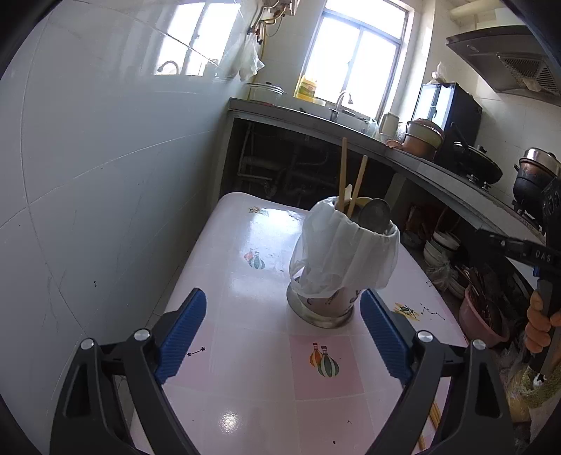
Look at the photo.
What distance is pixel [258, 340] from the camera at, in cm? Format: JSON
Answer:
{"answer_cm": 25.6}
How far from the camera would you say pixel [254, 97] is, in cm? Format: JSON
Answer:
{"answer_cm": 123.3}
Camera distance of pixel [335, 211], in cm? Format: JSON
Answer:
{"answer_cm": 24.3}
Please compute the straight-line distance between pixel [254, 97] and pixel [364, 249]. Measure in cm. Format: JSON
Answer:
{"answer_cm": 140.9}
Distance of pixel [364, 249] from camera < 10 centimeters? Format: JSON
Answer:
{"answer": false}
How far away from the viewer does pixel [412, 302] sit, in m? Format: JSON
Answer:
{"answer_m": 0.396}
